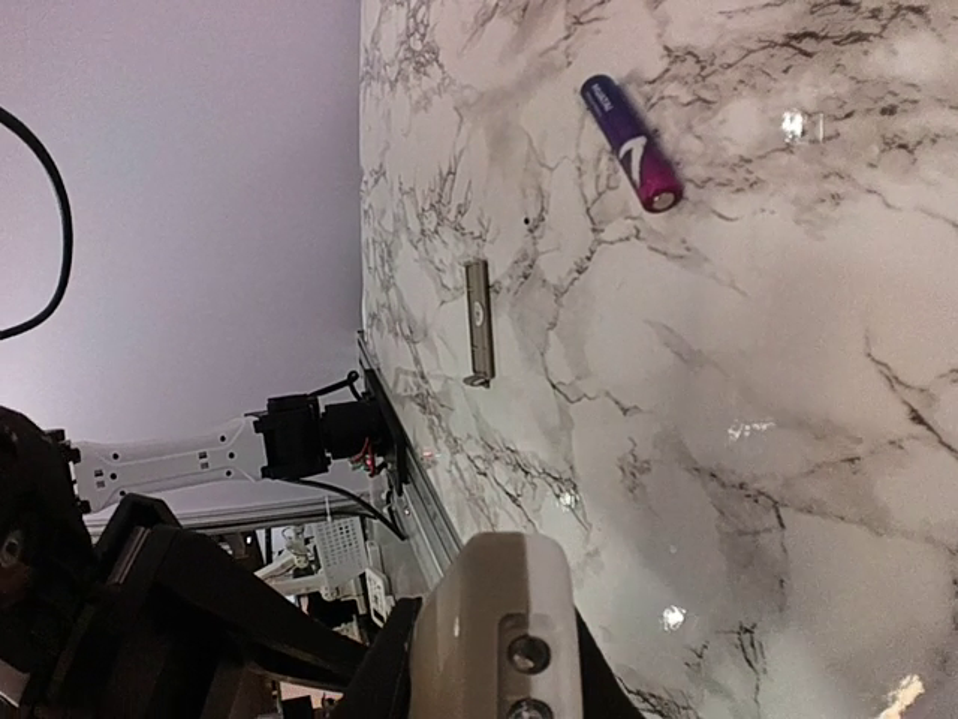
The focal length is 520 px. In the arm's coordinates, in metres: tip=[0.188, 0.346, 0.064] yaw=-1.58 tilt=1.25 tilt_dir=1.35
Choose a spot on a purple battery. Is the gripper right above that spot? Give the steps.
Purple battery: at (644, 161)
Where the gripper would land: (705, 542)
Gap right in the picture ≈ -0.025 m
Gap up in the picture ≈ 0.089 m
Picture right, in the arm's axes = (cos(yaw), sin(yaw)) = (cos(-1.58), sin(-1.58)) = (-0.009, -1.000)
Picture up, in the arm's axes = (-sin(yaw), cos(yaw)) = (1.000, -0.009)
Move = gap right · picture right + gap up · picture up = -0.025 · (-0.009, -1.000) + 0.089 · (1.000, -0.009) = (0.089, 0.024) m
New position = tip + move = (0.188, 0.346) + (0.089, 0.024) = (0.277, 0.370) m
Distance to move = √(0.089² + 0.024²) = 0.092 m
Lined up (within 0.02 m)? 0.092 ≥ 0.02, so no
